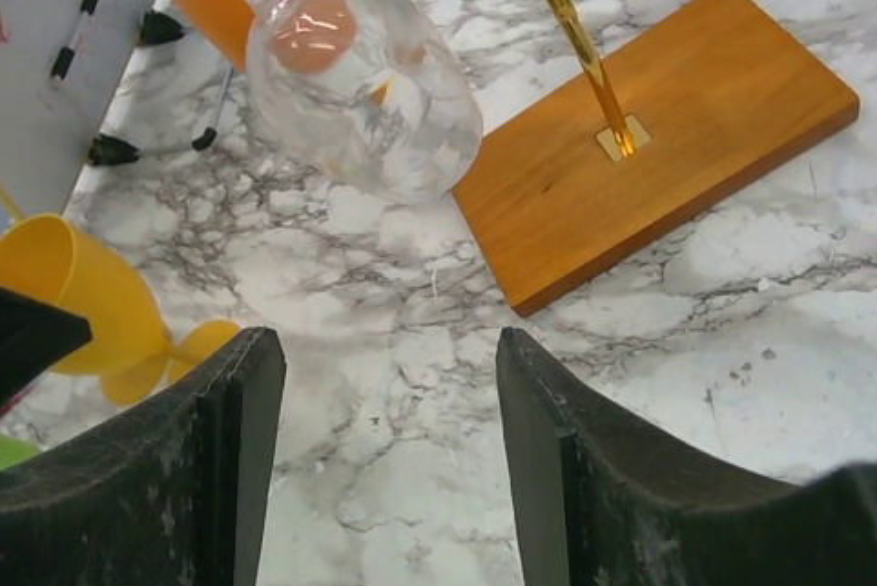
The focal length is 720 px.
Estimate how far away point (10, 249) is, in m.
0.42
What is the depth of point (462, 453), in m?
0.41
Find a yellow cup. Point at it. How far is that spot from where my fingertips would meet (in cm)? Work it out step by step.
Where the fingertips would meet: at (385, 347), depth: about 14.9 cm
Yellow cup: at (46, 261), depth: about 42.6 cm
Ahead = object depth - fingertip depth = 42.6 - 14.9 = 27.7 cm
Right of the fingertips: about -21.4 cm
Down from the fingertips: about -1.4 cm
Straight-line distance = sqrt(ahead^2 + right^2 + down^2) = sqrt(27.7^2 + (-21.4)^2 + (-1.4)^2) = 35.0 cm
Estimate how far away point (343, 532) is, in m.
0.42
